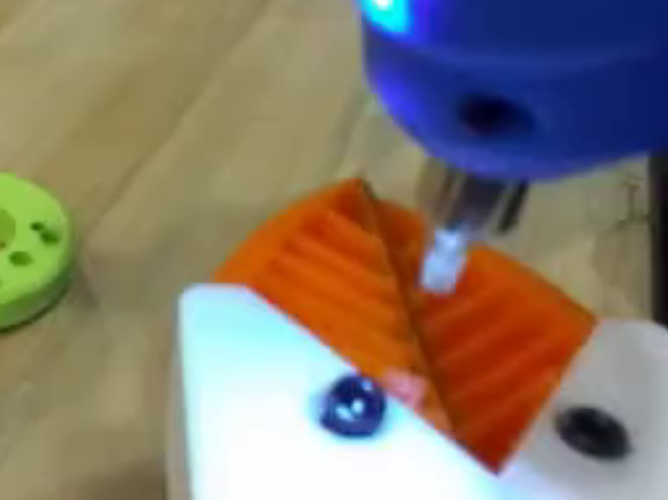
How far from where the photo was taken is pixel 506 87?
8.3cm

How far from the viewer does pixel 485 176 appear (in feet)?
0.323

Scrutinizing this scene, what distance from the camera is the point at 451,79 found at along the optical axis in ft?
0.279

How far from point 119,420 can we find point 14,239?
0.091m

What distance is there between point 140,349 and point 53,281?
0.145 ft

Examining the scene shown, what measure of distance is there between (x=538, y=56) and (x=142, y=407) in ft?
0.983

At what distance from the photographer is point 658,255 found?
490 mm

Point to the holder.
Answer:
(457, 485)

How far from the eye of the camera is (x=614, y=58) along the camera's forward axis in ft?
0.257

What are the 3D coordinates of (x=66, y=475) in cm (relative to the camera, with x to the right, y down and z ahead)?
(-9.2, 7.8, 32.6)

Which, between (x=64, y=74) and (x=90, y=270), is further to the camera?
(x=64, y=74)

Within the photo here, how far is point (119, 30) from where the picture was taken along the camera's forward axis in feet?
1.884

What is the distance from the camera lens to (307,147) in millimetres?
512

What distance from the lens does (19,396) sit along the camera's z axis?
13.61 inches

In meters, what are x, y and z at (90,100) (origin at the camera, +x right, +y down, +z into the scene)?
(-0.133, -0.082, 0.508)

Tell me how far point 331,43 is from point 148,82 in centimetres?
13.4
